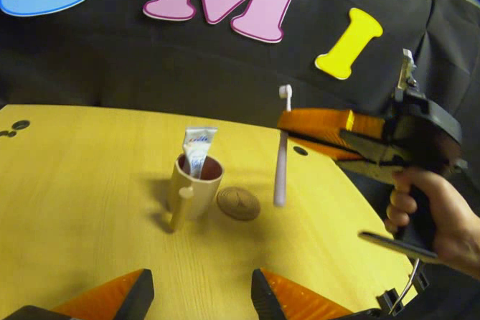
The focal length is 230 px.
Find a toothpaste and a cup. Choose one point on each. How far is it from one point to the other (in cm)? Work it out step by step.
Toothpaste: at (199, 135), depth ≈ 31.6 cm
Cup: at (203, 186), depth ≈ 32.6 cm
Difference across the image ≈ 8.0 cm
Depth difference = 32.6 − 31.6 = 1.0 cm
Total distance = √(difference across the image² + depth difference²) = √(8.0² + 1.0²) = 8.1 cm
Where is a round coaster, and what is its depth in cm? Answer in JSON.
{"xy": [238, 201], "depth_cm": 44.9}
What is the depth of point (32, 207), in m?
0.30
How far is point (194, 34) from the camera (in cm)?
46.0
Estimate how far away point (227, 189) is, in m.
0.47
